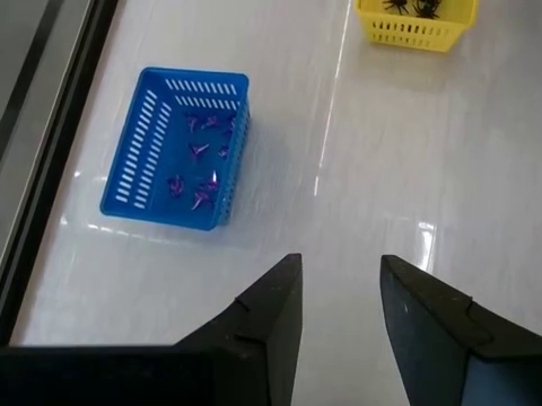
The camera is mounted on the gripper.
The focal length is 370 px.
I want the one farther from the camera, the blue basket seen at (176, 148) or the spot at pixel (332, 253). It would be the blue basket seen at (176, 148).
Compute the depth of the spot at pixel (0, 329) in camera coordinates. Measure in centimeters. 40 centimeters, roughly.
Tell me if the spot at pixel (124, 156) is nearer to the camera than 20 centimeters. no
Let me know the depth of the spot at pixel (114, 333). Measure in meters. I'd say 0.38 meters.
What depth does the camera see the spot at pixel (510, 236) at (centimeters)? Roughly 32 centimeters.
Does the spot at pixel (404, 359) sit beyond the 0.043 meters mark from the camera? yes
